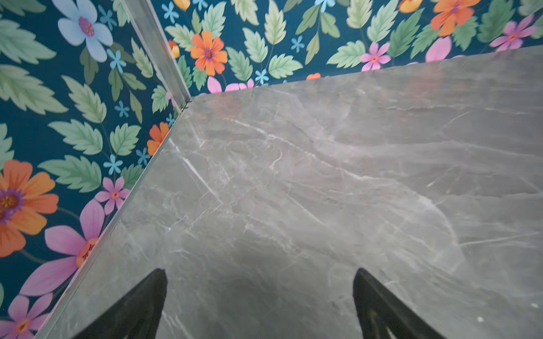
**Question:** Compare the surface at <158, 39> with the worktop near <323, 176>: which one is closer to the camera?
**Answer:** worktop near <323, 176>

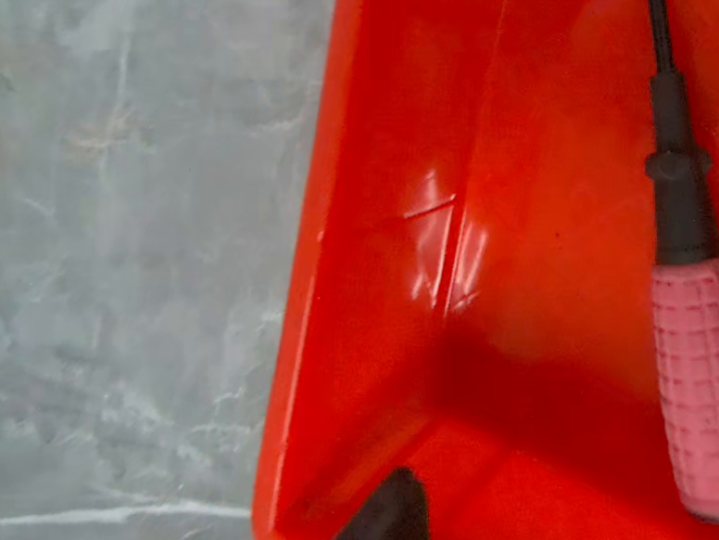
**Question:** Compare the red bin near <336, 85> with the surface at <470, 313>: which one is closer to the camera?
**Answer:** red bin near <336, 85>

